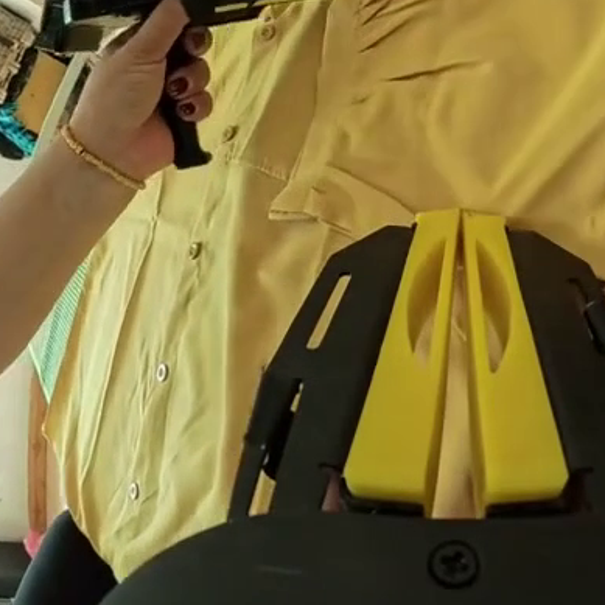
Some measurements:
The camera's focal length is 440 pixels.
Question: How far into the scene is point x=117, y=330, counting from the camera? (in cm)
Answer: 54.9 cm

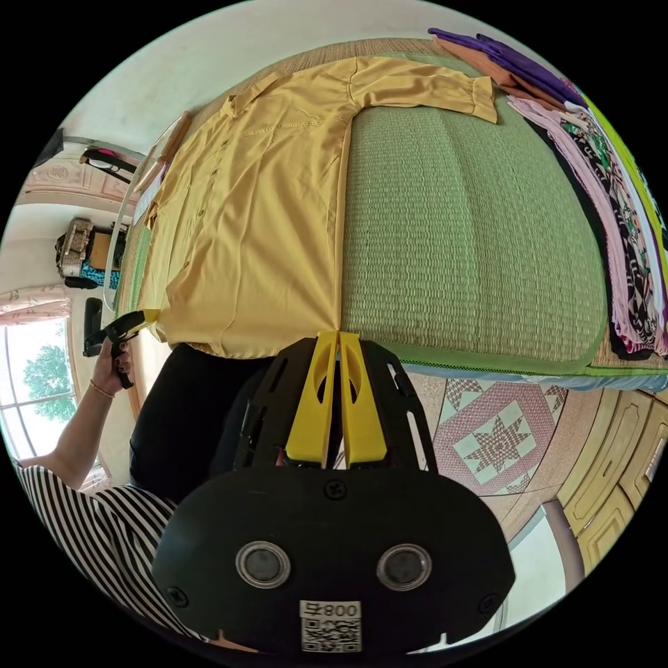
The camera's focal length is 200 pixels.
Question: How far into the scene is point x=463, y=350, counting from the camera? (in cm)
Answer: 17.6 cm

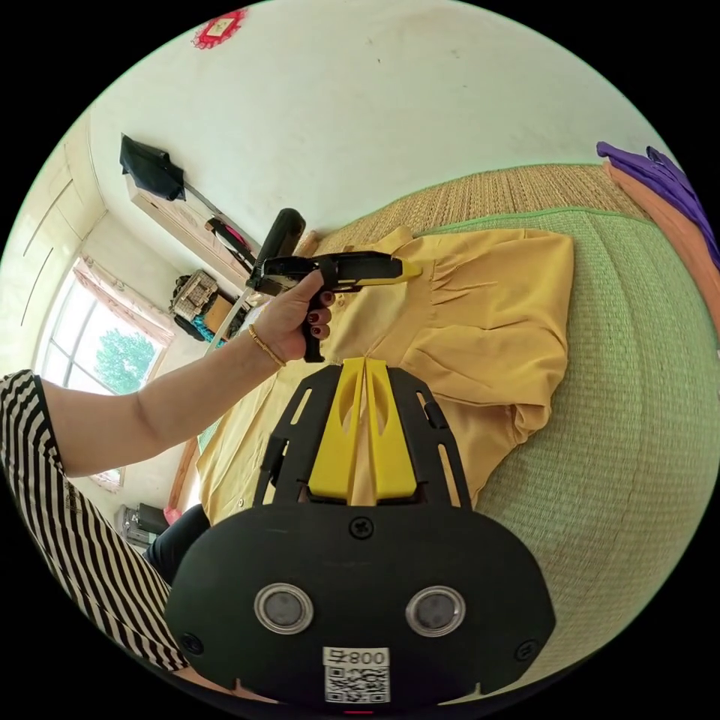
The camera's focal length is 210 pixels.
Question: How far into the scene is point x=526, y=497, counting from the camera? (in cm)
Answer: 12.7 cm

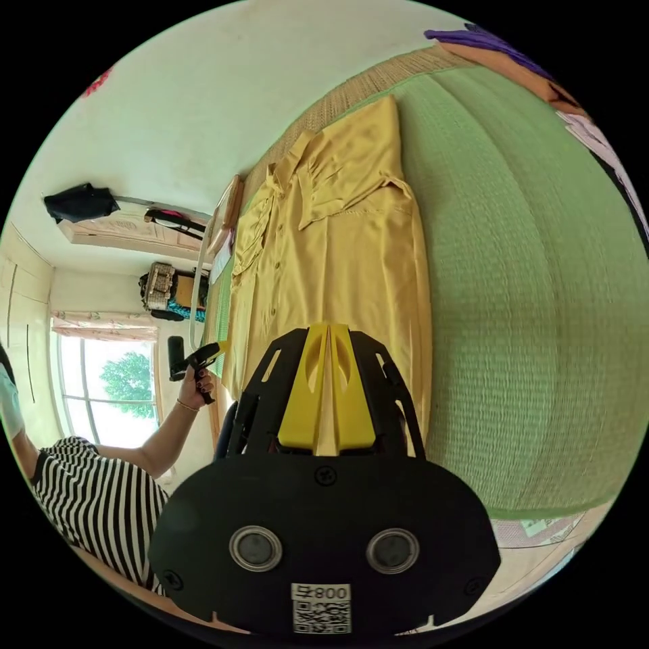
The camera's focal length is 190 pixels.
Question: How far into the scene is point x=167, y=322, counting from the camera? (in cm)
Answer: 248.3 cm

